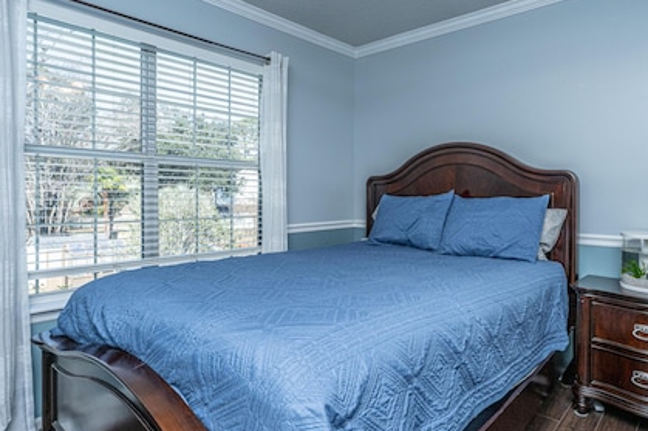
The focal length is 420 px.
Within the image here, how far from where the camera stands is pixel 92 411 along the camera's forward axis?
164 centimetres

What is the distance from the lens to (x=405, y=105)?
11.9 feet

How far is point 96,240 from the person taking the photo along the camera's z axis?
101 inches

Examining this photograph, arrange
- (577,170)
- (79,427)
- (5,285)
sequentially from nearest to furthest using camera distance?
(79,427)
(5,285)
(577,170)

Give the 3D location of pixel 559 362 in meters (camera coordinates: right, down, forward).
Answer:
(1.55, 0.97, 2.62)

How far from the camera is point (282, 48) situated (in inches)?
135

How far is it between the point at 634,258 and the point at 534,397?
3.40 ft

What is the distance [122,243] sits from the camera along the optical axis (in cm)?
267

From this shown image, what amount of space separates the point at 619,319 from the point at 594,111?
4.33 feet

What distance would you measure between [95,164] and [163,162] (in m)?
0.38

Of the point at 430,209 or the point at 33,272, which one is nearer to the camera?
the point at 33,272

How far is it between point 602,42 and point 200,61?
8.65 feet

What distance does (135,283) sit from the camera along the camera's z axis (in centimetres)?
186

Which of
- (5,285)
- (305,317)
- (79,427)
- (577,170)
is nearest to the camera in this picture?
(305,317)

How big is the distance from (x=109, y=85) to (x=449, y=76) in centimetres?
238

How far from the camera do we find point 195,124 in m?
2.97

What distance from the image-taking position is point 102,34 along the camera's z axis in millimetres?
2577

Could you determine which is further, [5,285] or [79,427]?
[5,285]

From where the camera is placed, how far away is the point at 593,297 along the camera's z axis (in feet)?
7.13

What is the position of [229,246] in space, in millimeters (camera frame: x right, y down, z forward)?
(-656, 221, 3155)

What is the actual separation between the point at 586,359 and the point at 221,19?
3177mm

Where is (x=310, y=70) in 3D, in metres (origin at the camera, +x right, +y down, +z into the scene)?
(-0.09, -1.24, 3.64)

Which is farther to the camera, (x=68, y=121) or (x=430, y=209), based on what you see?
(x=430, y=209)
